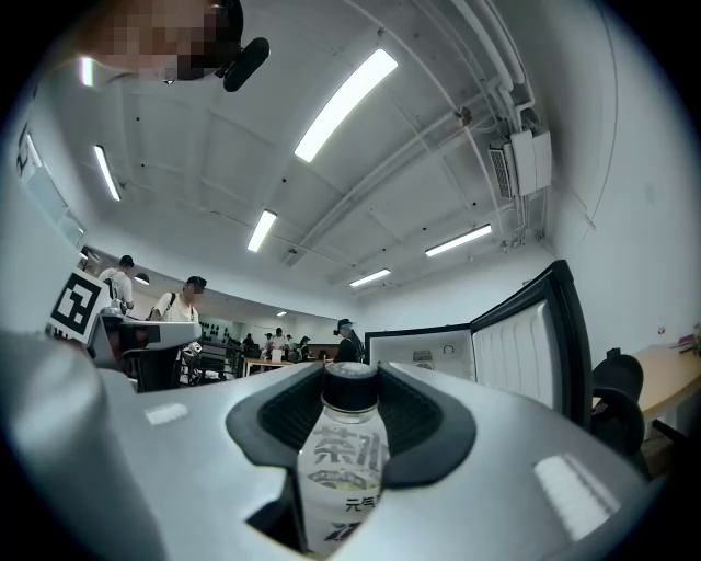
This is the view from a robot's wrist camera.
fridge position in the image	(422, 354)
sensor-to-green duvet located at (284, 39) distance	no green duvet in this image
